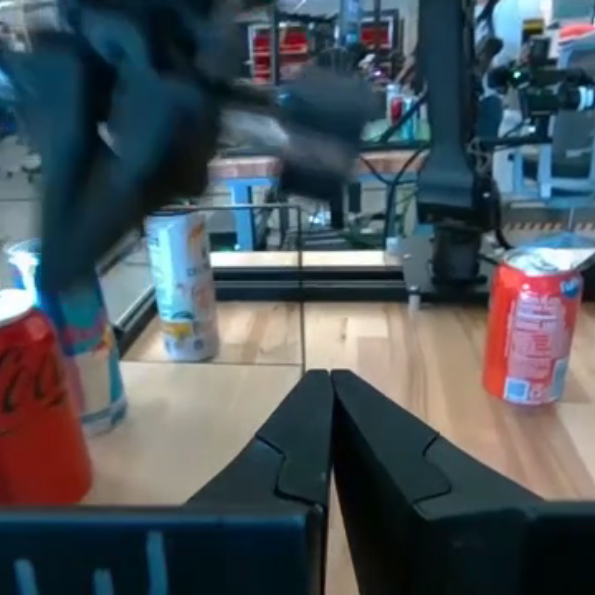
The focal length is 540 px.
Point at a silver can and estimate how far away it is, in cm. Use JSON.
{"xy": [177, 238], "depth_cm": 49.8}
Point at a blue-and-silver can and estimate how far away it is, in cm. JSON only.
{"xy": [75, 308], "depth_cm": 33.7}
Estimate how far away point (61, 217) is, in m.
0.168
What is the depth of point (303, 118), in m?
0.194
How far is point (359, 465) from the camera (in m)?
0.080
